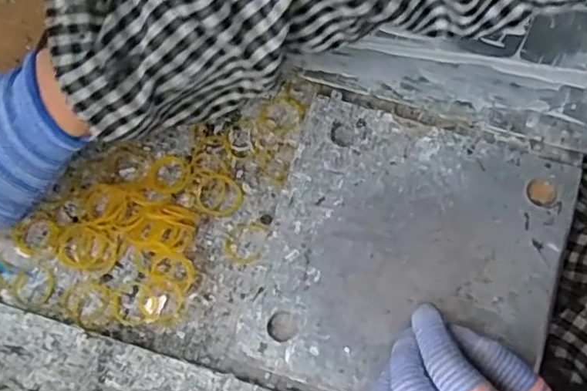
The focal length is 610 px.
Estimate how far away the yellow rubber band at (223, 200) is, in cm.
42.9
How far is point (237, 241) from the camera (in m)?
0.418
